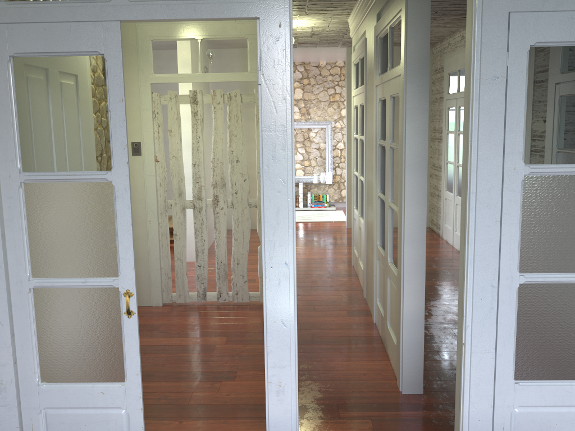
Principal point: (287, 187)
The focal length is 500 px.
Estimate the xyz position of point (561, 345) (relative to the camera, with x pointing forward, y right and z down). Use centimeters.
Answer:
(200, 110, 64)

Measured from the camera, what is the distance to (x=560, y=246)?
195 centimetres

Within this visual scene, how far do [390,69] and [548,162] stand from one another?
6.24ft

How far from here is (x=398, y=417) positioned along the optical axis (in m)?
3.03

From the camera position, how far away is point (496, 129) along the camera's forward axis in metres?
1.87

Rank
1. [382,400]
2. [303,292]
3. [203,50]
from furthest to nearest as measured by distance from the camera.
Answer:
[203,50], [303,292], [382,400]

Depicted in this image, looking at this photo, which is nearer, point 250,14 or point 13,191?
point 250,14

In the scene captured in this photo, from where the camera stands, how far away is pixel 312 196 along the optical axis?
10.2 metres

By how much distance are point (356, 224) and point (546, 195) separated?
403cm

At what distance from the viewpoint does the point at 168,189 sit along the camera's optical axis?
8419 millimetres

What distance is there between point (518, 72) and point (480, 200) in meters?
0.50

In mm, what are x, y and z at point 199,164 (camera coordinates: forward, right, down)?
(4799, -854, -222)

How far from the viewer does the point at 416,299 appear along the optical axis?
320 centimetres

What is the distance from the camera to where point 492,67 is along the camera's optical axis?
184 centimetres

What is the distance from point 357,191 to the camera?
221 inches

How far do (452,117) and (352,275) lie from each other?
2.83 m

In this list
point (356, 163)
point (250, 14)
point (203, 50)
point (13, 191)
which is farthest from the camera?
point (203, 50)

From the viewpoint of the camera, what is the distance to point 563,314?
198cm

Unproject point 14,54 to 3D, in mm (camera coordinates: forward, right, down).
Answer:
(1884, -1035, -507)

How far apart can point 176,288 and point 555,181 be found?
12.7 ft

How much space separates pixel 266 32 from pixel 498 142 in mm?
964

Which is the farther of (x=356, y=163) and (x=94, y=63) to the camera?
(x=356, y=163)
